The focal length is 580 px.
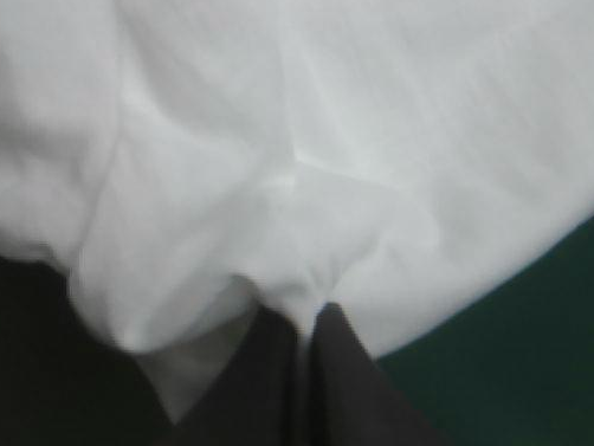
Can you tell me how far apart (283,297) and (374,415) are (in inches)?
1.45

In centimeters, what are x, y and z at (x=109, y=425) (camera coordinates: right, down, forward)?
(-4.8, 5.2, 15.6)

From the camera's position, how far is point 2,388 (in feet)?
0.477

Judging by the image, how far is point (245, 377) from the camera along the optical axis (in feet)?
0.288

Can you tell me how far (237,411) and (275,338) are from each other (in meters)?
0.022

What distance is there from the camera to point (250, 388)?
3.34 inches

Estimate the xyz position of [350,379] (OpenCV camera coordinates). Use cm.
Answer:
(0.8, 2.3, 8.7)

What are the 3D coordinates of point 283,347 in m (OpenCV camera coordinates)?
(-0.002, 0.020, 0.098)

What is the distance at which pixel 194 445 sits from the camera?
71 mm

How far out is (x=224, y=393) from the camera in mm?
84

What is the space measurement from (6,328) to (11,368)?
0.034 ft

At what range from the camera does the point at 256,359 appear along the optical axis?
0.093m

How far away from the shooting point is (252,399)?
0.082 meters

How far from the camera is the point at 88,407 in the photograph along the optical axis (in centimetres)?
15.3

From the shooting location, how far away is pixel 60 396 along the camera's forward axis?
0.150 m
